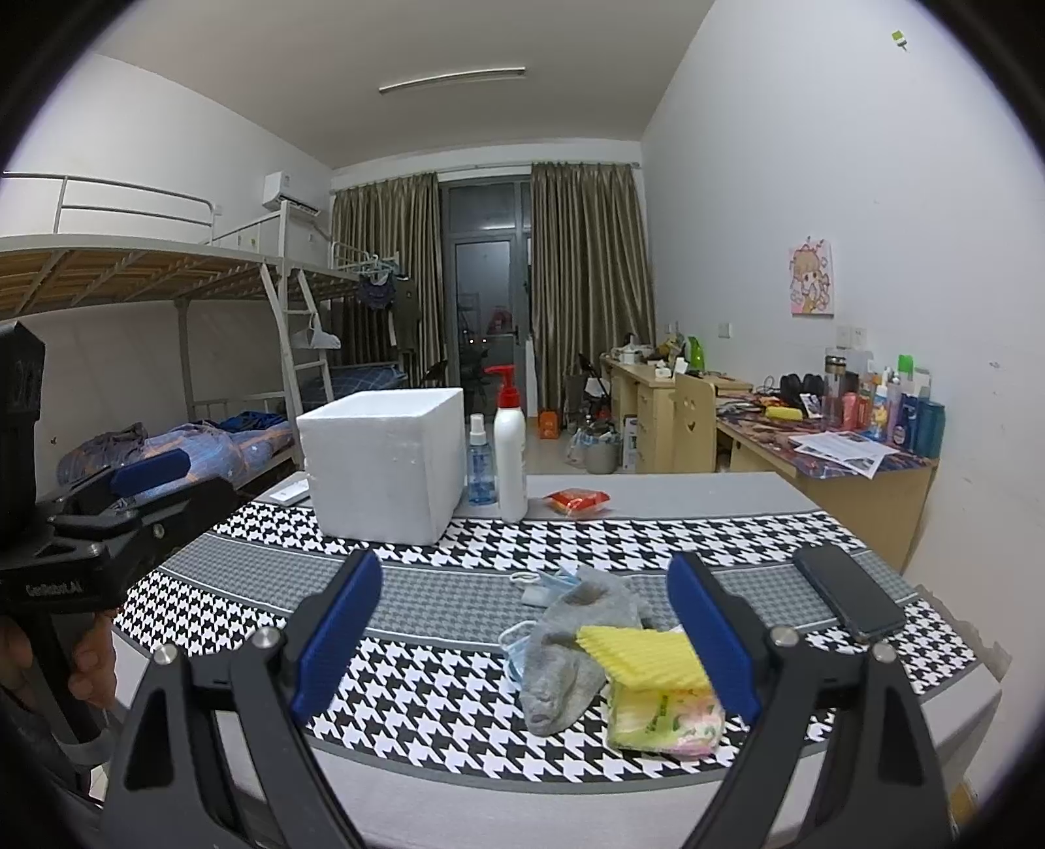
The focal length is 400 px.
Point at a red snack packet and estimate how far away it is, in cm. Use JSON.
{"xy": [577, 500], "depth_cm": 52.3}
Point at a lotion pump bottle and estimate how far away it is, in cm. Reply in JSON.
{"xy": [511, 450], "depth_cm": 48.9}
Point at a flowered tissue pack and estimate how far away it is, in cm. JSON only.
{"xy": [661, 716], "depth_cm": 19.4}
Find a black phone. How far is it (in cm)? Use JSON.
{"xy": [846, 597], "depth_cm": 27.5}
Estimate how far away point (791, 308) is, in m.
1.38
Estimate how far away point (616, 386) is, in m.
2.97
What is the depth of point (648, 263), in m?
3.57
